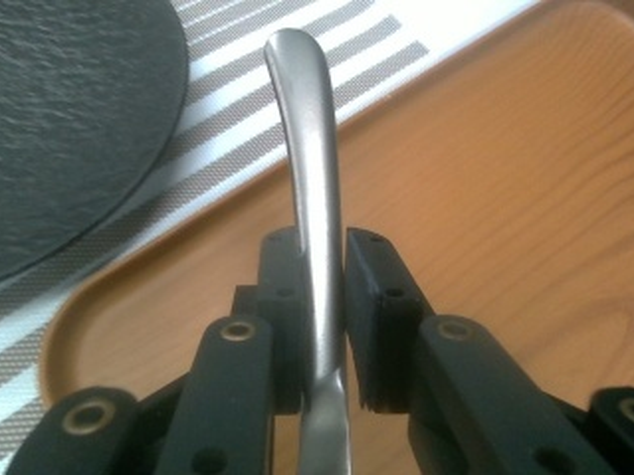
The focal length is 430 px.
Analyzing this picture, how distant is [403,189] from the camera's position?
206mm

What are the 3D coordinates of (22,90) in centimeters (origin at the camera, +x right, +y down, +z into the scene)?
(-13.4, -6.8, 18.5)

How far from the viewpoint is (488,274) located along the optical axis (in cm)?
19.6

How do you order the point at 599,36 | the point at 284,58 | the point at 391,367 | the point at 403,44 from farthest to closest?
1. the point at 599,36
2. the point at 403,44
3. the point at 284,58
4. the point at 391,367

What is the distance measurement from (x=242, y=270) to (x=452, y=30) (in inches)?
7.70

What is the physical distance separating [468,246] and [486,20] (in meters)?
0.157

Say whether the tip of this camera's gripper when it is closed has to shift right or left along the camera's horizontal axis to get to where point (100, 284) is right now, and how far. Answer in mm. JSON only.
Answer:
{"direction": "left", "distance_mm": 81}

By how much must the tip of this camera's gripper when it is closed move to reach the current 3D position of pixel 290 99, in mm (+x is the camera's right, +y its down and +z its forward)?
(-7, -41, -11)

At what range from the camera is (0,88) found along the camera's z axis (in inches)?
7.21

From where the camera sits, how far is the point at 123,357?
6.06 inches

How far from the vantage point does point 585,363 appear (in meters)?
0.188

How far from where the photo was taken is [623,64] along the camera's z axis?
0.886ft

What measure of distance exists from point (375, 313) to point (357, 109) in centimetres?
16.8

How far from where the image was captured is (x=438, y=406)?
2.64 inches

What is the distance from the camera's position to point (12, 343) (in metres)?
0.152

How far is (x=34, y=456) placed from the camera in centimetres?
4.8

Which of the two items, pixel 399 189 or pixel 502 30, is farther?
pixel 502 30

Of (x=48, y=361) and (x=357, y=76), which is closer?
(x=48, y=361)

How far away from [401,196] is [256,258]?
74 millimetres

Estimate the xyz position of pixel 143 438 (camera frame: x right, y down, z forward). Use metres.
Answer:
(-0.025, 0.028, 0.059)

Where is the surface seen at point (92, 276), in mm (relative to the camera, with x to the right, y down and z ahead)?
(-91, 16, 167)

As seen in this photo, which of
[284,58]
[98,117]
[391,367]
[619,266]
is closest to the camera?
[391,367]

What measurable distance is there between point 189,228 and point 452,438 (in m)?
0.132

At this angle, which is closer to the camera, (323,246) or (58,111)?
(323,246)

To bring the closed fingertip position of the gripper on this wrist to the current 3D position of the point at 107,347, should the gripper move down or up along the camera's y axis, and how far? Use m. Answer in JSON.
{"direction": "down", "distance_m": 0.034}

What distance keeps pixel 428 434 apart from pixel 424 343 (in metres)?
0.015

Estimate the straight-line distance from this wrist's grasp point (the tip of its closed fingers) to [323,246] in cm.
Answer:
2.0
